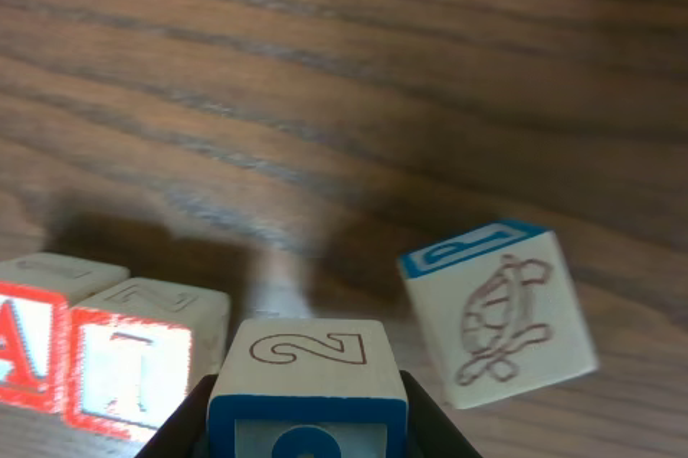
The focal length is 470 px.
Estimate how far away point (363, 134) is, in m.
0.121
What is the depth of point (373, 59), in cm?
11.9
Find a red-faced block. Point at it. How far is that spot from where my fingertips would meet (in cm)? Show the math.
Where the fingertips would meet: pixel (296, 410), depth: about 9.5 cm
Red-faced block: pixel (147, 343), depth: about 10.4 cm
Ahead = object depth - fingertip depth = 10.4 - 9.5 = 0.9 cm
Right of the fingertips: about -3.3 cm
Down from the fingertips: about -1.2 cm
Distance = sqrt(ahead^2 + right^2 + down^2) = sqrt(0.9^2 + (-3.3)^2 + (-1.2)^2) = 3.6 cm
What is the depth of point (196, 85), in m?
0.125
